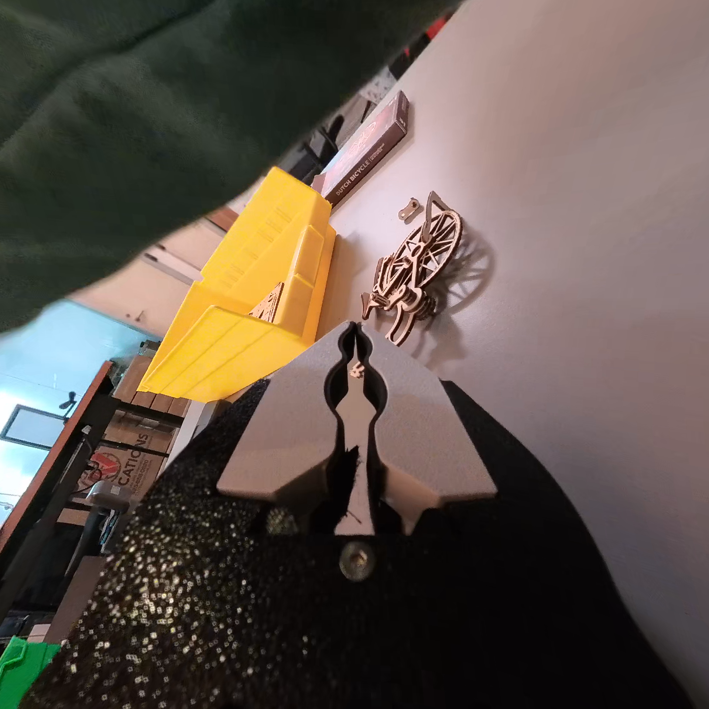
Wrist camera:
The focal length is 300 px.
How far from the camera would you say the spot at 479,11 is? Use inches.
about 14.1 inches
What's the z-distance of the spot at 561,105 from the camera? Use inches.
about 7.5 inches
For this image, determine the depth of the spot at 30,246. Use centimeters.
about 8.8 centimeters
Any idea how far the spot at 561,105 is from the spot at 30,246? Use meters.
about 0.281 meters
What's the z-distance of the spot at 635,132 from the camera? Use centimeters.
about 14.5 centimeters
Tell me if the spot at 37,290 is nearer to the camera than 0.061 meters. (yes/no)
no
